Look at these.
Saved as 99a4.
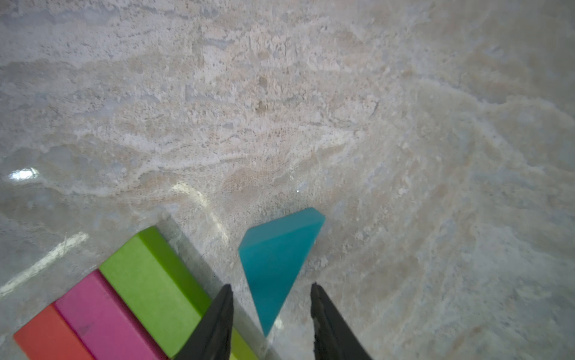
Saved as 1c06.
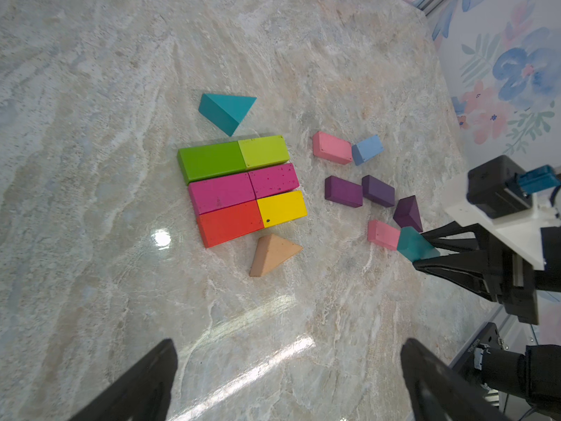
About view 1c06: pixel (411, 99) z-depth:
49 cm
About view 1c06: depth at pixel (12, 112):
18 cm
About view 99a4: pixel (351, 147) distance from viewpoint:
12 cm
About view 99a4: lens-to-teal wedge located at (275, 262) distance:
10 cm
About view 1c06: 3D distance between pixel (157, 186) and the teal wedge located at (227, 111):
9 cm
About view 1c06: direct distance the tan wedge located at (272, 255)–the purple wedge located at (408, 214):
25 cm
